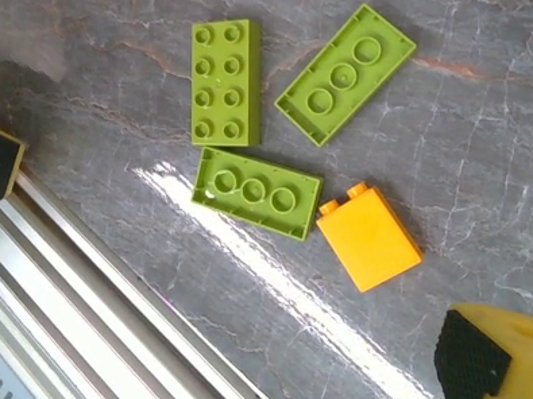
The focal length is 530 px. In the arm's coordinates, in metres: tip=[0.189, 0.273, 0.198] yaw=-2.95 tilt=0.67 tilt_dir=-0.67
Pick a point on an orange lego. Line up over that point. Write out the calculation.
Orange lego: at (370, 241)
Where the gripper would land: (358, 216)
Offset right in the image ≈ 0.005 m
Offset up in the image ≈ -0.012 m
Image right, in the arm's axes = (cos(yaw), sin(yaw)) = (cos(-2.95), sin(-2.95)) = (-0.982, -0.190)
Image up, in the arm's axes = (-sin(yaw), cos(yaw)) = (0.190, -0.982)
Move = offset right * image right + offset up * image up = 0.005 * (-0.982, -0.190) + (-0.012) * (0.190, -0.982) = (-0.007, 0.011) m
Goal = tip + move = (0.189, 0.273) + (-0.007, 0.011) = (0.182, 0.284) m
Distance to move = sqrt((-0.007)^2 + 0.011^2) = 0.013 m
Lined up to begin with (within 0.02 m)? 0.013 < 0.02, so yes
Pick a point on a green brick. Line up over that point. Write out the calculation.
Green brick: at (365, 53)
Where the gripper would land: (358, 216)
Offset right in the image ≈ 0.003 m
Offset up in the image ≈ 0.076 m
Image right, in the arm's axes = (cos(yaw), sin(yaw)) = (cos(-2.95), sin(-2.95)) = (-0.982, -0.190)
Image up, in the arm's axes = (-sin(yaw), cos(yaw)) = (0.190, -0.982)
Move = offset right * image right + offset up * image up = 0.003 * (-0.982, -0.190) + 0.076 * (0.190, -0.982) = (0.011, -0.075) m
Goal = tip + move = (0.189, 0.273) + (0.011, -0.075) = (0.200, 0.198) m
Distance to move = sqrt(0.011^2 + (-0.075)^2) = 0.076 m
Lined up to begin with (within 0.02 m)? 0.076 >= 0.02, so no
